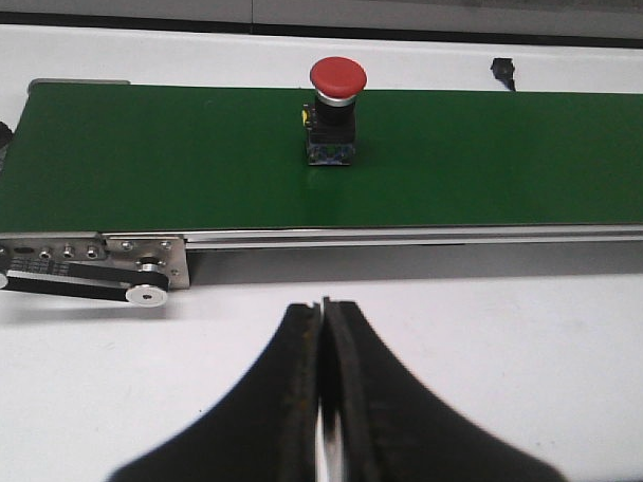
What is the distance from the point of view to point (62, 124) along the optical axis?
0.390 meters

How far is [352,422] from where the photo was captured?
0.244ft

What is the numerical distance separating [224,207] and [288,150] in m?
0.072

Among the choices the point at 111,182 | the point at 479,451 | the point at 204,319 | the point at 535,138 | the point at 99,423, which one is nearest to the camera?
the point at 479,451

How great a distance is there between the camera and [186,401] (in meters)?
0.351

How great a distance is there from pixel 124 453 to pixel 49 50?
42.3 cm

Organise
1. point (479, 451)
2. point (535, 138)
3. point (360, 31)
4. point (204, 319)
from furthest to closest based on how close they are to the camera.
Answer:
1. point (360, 31)
2. point (535, 138)
3. point (204, 319)
4. point (479, 451)

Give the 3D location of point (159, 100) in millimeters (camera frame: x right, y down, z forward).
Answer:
(-131, -113, 414)

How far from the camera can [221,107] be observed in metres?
0.417

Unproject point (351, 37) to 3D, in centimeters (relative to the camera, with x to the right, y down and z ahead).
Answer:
(3.6, -24.2, 60.8)

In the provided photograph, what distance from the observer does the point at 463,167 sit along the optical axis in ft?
1.321

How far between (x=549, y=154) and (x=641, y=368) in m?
0.175

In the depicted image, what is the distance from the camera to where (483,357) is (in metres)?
0.390

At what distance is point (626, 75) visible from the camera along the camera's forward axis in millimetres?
613

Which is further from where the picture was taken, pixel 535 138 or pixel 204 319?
pixel 535 138

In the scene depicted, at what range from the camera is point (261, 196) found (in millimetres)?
368

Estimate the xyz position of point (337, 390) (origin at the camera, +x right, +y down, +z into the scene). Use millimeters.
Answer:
(3, 27, 96)

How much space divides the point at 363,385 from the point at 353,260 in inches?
13.73

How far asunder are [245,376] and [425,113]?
38.7cm

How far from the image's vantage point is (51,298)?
38.2 cm

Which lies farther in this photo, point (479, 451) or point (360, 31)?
point (360, 31)

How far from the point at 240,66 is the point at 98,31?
16.3 centimetres

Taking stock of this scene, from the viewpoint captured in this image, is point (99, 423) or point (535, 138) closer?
point (99, 423)
